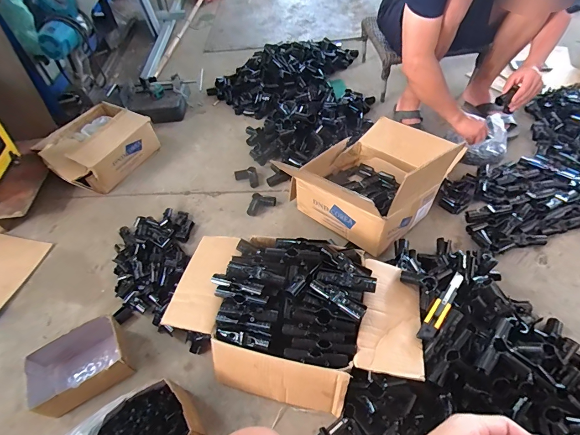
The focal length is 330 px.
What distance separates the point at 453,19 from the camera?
102.4 cm

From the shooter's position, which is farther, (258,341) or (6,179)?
(6,179)

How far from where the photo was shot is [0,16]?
4.380 ft

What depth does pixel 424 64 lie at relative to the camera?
1.08 metres

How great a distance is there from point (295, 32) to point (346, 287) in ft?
5.98

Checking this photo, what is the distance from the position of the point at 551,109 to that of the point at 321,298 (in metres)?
1.27

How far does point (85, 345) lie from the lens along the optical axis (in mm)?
860

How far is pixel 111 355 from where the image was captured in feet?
2.75

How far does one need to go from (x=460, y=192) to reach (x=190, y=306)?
91.0 cm

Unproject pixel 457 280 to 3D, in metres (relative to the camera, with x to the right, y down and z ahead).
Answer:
(0.388, 0.148, 0.789)

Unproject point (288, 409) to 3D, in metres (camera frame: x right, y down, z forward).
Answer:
(-0.004, 0.436, 0.744)

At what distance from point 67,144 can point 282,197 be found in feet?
2.88

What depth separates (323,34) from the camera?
2.07 m

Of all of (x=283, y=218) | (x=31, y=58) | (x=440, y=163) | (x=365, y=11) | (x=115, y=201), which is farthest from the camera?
(x=365, y=11)

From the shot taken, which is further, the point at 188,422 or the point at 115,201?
the point at 115,201

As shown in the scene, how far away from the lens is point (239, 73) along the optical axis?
161.4 centimetres

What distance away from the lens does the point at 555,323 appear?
0.82 meters

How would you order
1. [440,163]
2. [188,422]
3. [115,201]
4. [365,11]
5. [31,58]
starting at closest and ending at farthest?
[188,422] → [440,163] → [115,201] → [31,58] → [365,11]

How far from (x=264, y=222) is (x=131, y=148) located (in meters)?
0.62

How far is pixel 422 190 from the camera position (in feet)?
3.00

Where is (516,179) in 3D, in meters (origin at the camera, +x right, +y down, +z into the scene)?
(0.742, -0.122, 1.129)

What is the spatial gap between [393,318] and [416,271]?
0.13 meters

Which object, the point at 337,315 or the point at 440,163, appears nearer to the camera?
the point at 337,315
